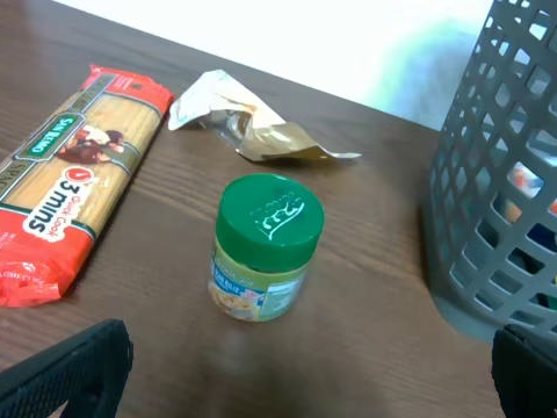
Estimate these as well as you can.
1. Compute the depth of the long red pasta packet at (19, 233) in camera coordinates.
approximately 233mm
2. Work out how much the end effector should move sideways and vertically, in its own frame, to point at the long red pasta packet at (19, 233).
182mm to the left and 44mm down
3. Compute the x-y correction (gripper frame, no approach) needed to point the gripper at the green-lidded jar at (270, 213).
24mm to the left and 30mm down
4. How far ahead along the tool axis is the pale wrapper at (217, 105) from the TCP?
approximately 343mm
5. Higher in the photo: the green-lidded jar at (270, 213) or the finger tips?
the green-lidded jar at (270, 213)
